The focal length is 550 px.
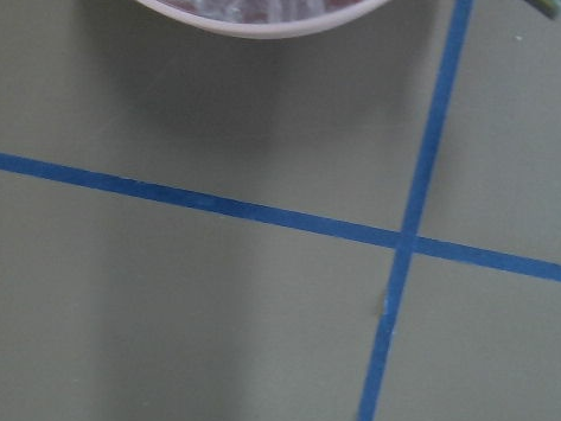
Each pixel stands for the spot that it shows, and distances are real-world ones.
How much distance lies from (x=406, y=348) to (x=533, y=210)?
0.352 feet

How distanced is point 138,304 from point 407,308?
0.160 metres

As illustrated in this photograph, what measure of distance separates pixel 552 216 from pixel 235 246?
7.19 inches

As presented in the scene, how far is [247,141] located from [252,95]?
0.086ft

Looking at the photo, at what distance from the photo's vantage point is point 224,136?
31.9 centimetres

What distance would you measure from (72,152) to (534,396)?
307 millimetres

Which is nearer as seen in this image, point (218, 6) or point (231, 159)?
point (218, 6)

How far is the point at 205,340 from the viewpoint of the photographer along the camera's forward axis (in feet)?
1.066

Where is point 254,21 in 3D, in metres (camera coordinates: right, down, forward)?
(-0.012, -0.089, 0.264)

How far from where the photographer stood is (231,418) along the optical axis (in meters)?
0.327

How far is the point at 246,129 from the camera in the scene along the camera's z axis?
1.043 feet

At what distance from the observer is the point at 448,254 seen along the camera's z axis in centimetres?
31.6

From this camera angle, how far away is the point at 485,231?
0.315 metres

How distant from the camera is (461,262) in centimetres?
31.6

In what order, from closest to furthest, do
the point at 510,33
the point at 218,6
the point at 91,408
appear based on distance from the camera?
the point at 218,6 → the point at 510,33 → the point at 91,408

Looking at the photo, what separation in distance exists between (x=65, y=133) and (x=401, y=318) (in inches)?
8.83

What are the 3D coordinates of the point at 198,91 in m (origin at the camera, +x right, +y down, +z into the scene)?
(-0.047, -0.068, 0.318)

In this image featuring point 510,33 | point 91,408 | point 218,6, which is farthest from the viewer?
point 91,408

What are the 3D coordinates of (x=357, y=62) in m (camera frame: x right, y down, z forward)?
(0.043, -0.083, 0.313)

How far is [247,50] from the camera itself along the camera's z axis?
316 millimetres

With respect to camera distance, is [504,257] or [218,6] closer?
[218,6]

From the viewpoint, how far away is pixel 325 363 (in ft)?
1.058
